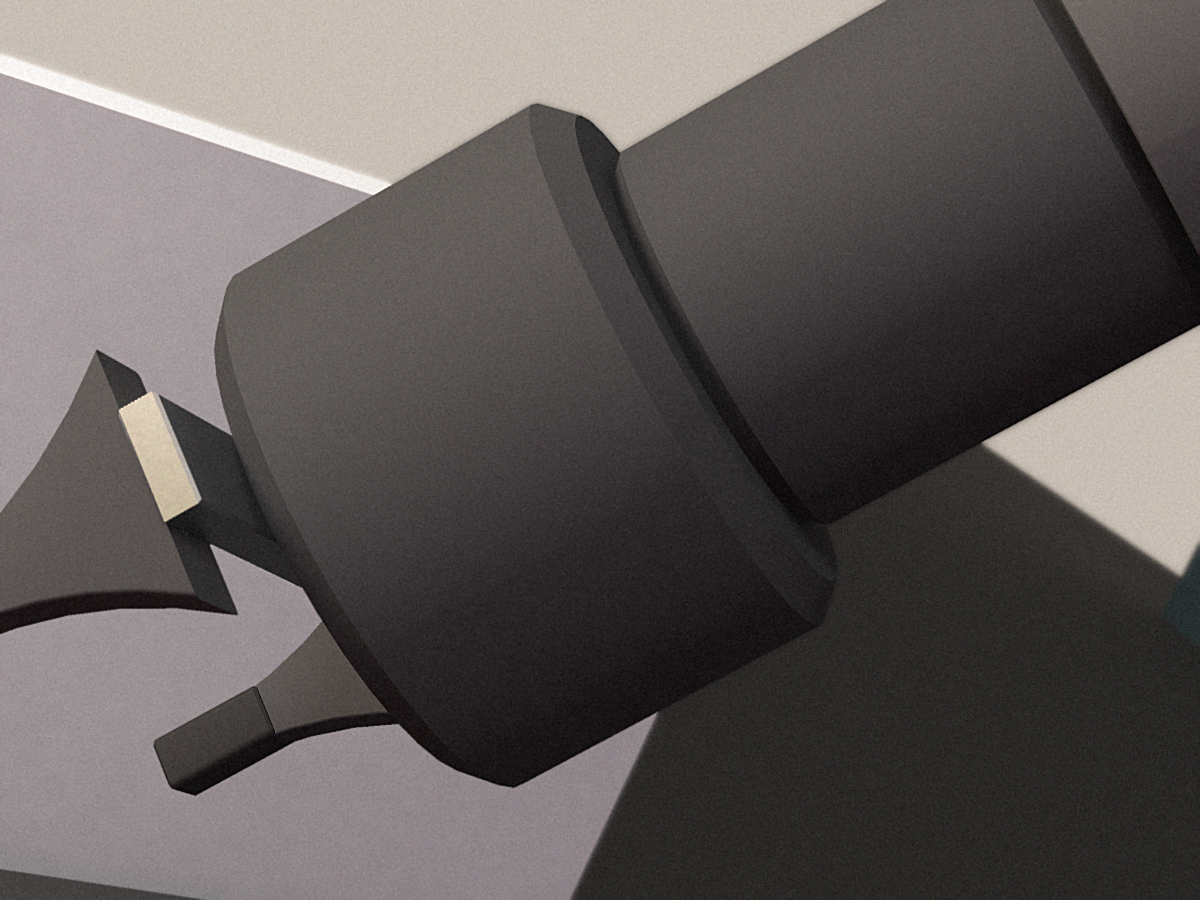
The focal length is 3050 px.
Which sits closer to the camera, the spot at pixel (x=2, y=494) or the spot at pixel (x=463, y=211), in this frame? Answer: spot at pixel (x=463, y=211)
The spot at pixel (x=463, y=211) is how far from the spot at pixel (x=2, y=494)? Measure in cm. Answer: 26.3
Estimate the distance between the camera and the spot at pixel (x=974, y=226). Measure in cm. Answer: 39.6
In this picture, how far from the camera is the spot at pixel (x=564, y=115)? Measure in cm. Answer: 42.5
Check: the spot at pixel (x=391, y=672) nearer than 81 cm to camera? Answer: yes
Check: the spot at pixel (x=611, y=433) nearer than 60 cm to camera? Answer: yes
How far off is the spot at pixel (x=1139, y=255) from whoever took this picture? Measure in cm. Answer: 39.8
How far from the spot at pixel (x=974, y=226) is the spot at pixel (x=391, y=672)? Measure in cm. Answer: 9.6
